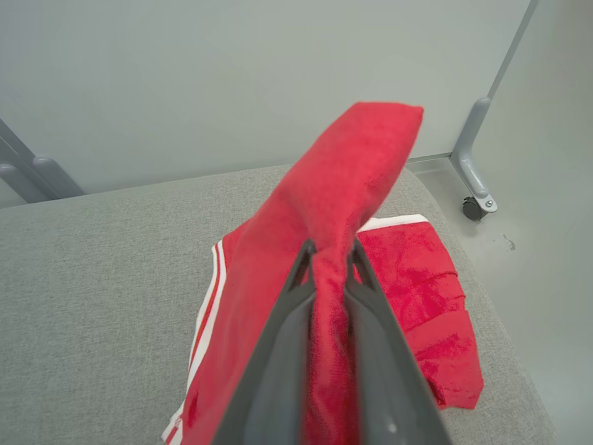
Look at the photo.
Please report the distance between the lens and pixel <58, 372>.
Roughly 9.8 in
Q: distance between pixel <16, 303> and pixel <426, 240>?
Roughly 15.2 in
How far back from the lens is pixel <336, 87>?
Roughly 24.2 in
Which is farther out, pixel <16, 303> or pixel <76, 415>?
Pixel <16, 303>
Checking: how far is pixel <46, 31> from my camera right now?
Roughly 18.2 in
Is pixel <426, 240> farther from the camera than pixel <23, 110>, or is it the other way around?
Pixel <23, 110>
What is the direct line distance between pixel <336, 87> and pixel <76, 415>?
Roughly 24.3 in
